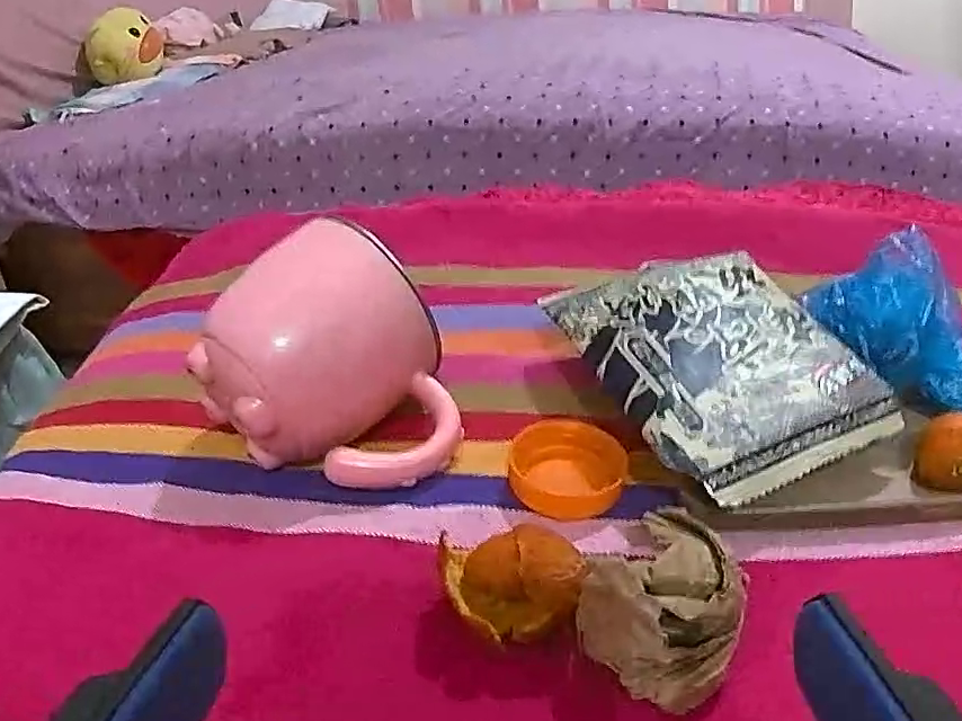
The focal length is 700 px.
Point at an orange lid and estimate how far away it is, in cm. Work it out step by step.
Pixel: (564, 469)
Endpoints: (507, 469), (629, 469)
Size in pixels = 629 − 507 = 122 px
Physical size ≈ 4.2 cm
Depth = focal length × physical size / size in pixels = 700 × 4.2 / 122 = 24.1 cm
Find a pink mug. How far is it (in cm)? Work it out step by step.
Pixel: (321, 337)
Endpoints: (238, 429), (429, 312)
Size in pixels = √((429 − 238)² + (429 − 312)²) = 224 px
Physical size ≈ 7.7 cm
Depth = focal length × physical size / size in pixels = 700 × 7.7 / 224 = 24.1 cm
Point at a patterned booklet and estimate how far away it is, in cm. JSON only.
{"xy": [740, 392], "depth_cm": 22.9}
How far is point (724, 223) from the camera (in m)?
0.356
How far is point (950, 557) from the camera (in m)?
0.194
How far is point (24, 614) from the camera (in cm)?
19.0
